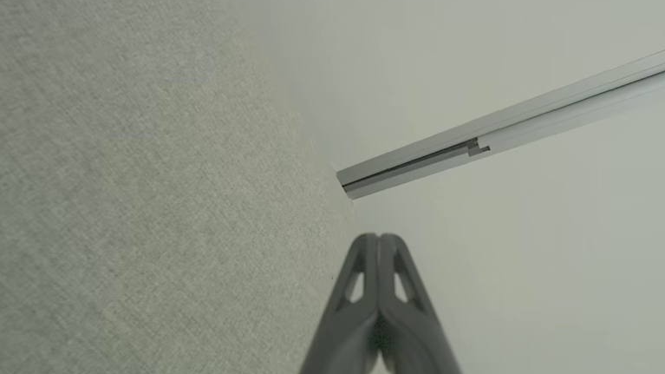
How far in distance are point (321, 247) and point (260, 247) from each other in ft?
0.260

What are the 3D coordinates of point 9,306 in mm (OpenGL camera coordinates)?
(-109, -41, -152)

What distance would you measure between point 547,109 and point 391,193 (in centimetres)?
29.4

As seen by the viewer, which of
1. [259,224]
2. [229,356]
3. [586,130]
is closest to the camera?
[229,356]

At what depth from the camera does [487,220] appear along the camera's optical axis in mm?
740

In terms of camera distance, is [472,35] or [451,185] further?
[451,185]

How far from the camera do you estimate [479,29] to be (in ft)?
1.977

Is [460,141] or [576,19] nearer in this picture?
[576,19]

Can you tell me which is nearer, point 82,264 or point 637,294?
point 82,264

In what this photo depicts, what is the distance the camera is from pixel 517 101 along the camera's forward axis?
0.635m

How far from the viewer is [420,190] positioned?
74.9 centimetres

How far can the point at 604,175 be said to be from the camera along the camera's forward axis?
647 mm

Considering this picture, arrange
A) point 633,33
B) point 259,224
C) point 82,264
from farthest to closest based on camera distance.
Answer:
point 633,33
point 259,224
point 82,264

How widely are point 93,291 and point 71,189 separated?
4.3 cm

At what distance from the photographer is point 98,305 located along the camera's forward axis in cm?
17.8

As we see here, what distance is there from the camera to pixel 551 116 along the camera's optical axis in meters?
0.635

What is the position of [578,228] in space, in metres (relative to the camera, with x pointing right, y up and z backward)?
(0.433, -0.071, -0.700)

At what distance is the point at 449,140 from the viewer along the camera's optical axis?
0.695m

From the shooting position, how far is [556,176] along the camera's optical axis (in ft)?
2.200

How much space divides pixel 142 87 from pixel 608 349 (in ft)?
3.125

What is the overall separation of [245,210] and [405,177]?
504 millimetres

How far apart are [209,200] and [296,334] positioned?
0.103 m

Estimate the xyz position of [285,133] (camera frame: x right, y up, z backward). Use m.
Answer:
(-0.039, 0.046, -0.376)
